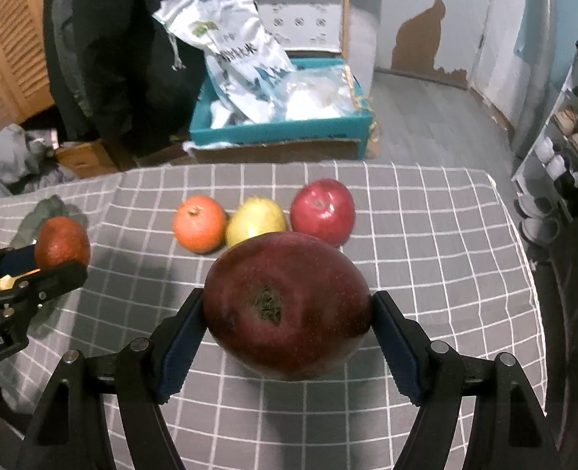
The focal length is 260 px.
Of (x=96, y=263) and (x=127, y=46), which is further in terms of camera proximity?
(x=127, y=46)

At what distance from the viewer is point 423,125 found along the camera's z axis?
0.988 metres

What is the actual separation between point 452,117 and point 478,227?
3.698 feet

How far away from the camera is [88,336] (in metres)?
0.221

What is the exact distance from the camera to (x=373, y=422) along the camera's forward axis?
187mm

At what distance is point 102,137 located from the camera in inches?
19.70

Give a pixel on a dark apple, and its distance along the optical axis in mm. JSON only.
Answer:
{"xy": [286, 308], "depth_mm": 85}

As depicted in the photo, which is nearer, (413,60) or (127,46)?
(127,46)

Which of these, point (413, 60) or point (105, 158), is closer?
point (105, 158)

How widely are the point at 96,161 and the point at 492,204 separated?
44.50 inches

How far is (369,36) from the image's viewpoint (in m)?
0.746

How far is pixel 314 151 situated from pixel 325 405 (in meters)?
0.434

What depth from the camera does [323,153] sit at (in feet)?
1.634

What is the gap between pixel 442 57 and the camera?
1.096 meters

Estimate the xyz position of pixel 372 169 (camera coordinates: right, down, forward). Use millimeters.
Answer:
(110, -86, 322)

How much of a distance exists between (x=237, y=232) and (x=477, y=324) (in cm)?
27.9

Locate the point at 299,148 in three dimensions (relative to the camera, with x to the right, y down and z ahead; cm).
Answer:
(2.1, -16.7, 48.3)

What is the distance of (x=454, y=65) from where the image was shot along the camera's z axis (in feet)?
3.676
